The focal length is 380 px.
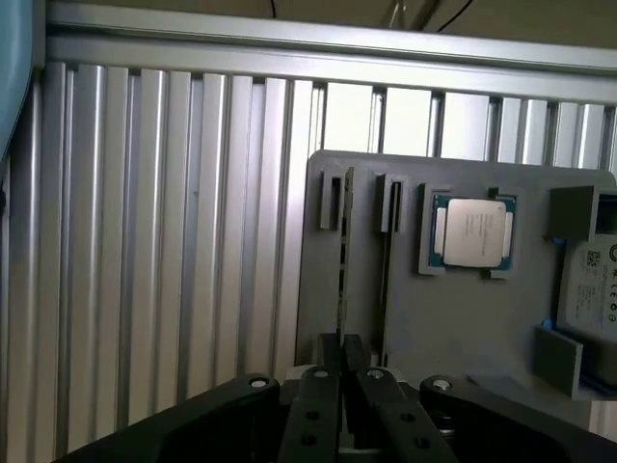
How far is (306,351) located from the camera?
0.834ft

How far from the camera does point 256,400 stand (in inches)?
3.74

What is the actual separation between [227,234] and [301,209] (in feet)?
0.171

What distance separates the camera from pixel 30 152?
24.4 centimetres

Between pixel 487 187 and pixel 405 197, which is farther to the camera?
pixel 487 187

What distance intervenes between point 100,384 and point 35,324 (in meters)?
0.059

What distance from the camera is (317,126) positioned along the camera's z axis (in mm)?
253

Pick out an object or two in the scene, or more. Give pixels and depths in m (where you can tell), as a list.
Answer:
- ram (343, 271)
- processor chip (471, 232): 0.235 m
- gray tray (462, 327): 0.252 m

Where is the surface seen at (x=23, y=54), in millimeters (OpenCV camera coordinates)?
(-152, -97, 202)

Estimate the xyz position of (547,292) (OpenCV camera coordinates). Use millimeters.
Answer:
(161, 38, 253)

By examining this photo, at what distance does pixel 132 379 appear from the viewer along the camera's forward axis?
25.3cm

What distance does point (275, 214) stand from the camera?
253 mm

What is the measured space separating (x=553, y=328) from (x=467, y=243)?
0.088 metres

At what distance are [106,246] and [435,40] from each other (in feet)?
0.842

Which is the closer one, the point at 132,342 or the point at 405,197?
the point at 405,197

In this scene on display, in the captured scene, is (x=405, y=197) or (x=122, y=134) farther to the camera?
(x=122, y=134)

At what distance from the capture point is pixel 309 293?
25.1 centimetres

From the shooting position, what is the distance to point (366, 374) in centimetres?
11.1
